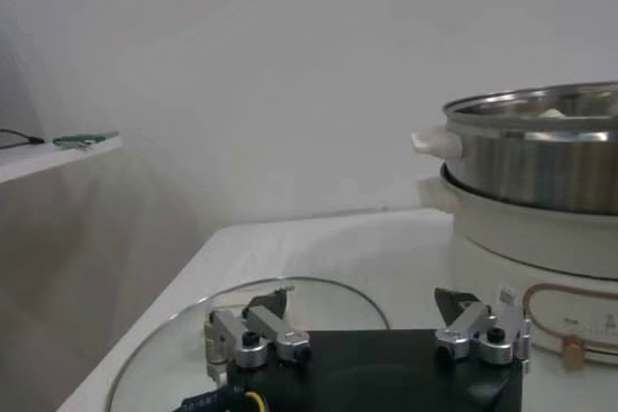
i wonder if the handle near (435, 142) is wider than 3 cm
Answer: Yep.
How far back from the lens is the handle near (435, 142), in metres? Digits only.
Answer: 0.367
